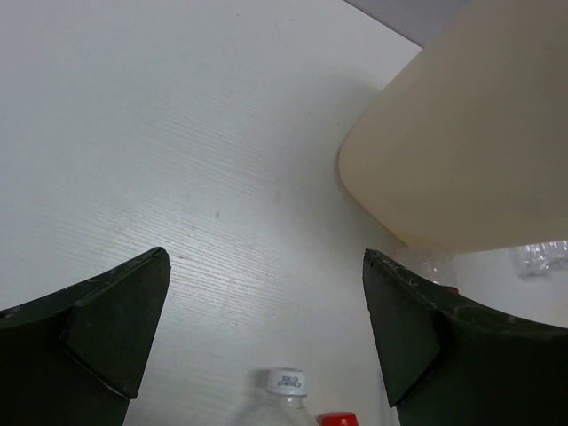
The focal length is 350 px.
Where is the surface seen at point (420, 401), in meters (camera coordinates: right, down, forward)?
(0.037, 0.048, 0.089)

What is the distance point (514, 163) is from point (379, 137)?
0.375 feet

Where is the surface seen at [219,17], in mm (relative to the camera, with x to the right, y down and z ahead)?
(-64, -222, 386)

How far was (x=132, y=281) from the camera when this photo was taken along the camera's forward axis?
112 mm

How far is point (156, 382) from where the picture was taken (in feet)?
0.884

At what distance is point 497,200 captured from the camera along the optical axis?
0.258 meters

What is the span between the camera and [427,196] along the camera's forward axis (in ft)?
0.995

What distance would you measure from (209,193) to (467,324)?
280mm

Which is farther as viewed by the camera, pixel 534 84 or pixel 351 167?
pixel 351 167

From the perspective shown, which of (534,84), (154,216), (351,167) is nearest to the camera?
(534,84)

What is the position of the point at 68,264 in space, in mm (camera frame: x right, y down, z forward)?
(-163, 37, 270)

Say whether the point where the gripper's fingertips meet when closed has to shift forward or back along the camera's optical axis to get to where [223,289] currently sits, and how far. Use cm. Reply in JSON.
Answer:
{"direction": "forward", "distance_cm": 15.8}

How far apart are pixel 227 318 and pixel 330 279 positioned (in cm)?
11.0

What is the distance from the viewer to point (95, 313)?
0.090m

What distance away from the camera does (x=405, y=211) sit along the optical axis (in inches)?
13.22

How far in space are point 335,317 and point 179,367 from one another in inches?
5.90

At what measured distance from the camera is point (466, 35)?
0.230 meters

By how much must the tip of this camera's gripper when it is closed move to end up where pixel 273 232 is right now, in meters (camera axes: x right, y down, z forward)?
(0.002, -0.001, 0.191)

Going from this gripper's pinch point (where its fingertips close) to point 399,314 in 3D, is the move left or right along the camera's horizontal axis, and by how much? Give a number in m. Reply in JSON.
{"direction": "right", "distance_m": 0.042}

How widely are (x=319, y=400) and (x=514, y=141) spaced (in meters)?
0.259

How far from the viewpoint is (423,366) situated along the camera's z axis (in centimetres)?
8.7

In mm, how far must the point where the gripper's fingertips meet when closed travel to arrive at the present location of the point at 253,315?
178

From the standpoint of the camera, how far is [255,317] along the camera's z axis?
31.1cm

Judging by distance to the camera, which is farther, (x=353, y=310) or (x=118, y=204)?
(x=353, y=310)

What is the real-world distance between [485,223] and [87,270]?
0.324 m

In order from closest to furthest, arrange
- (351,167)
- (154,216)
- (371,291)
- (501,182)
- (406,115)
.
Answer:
1. (371,291)
2. (501,182)
3. (406,115)
4. (154,216)
5. (351,167)

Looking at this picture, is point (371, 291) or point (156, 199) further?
point (156, 199)
